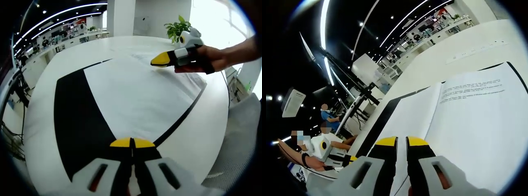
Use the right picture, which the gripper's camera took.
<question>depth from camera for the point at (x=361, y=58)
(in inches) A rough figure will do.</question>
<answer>About 161 in.</answer>
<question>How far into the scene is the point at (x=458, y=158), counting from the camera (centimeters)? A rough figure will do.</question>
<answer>I'd say 7 cm.</answer>
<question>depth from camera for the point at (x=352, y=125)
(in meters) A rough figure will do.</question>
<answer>About 1.50 m.</answer>
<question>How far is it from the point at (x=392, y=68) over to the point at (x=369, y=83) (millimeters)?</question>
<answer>roughly 2006 mm</answer>
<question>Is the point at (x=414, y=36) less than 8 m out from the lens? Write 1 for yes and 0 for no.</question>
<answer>1</answer>
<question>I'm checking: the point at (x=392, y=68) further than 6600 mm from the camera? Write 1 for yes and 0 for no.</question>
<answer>0</answer>
